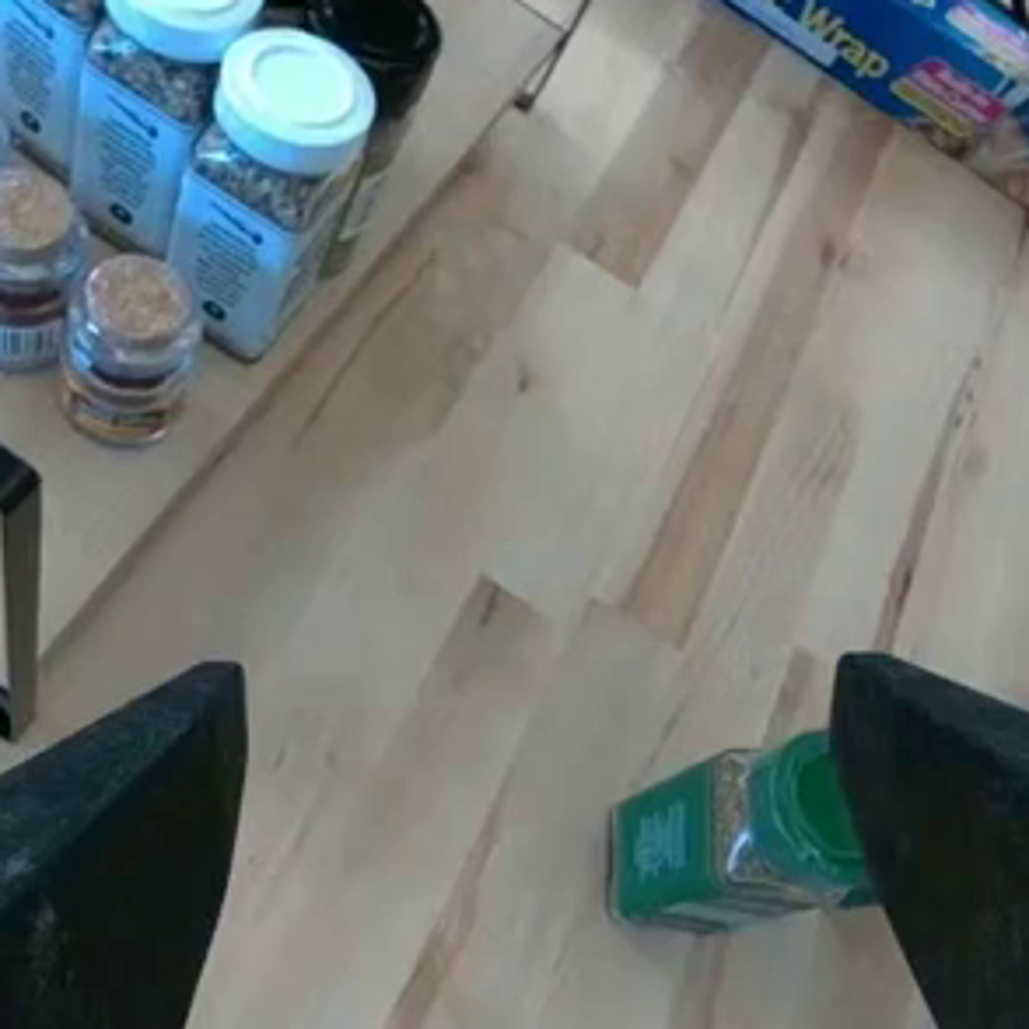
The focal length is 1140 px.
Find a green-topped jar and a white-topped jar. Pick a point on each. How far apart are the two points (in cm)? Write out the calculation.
Green-topped jar: pixel (733, 841), depth ≈ 33.5 cm
White-topped jar: pixel (295, 99), depth ≈ 32.0 cm
Gap in the image plane ≈ 25.0 cm
Depth gap = 33.5 - 32.0 = 1.5 cm
Total distance = √(gap in the image plane² + depth gap²) = √(25.0² + 1.5²) = 25.0 cm
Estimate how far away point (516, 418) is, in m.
0.490
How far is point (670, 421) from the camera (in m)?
0.517
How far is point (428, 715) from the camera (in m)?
0.417
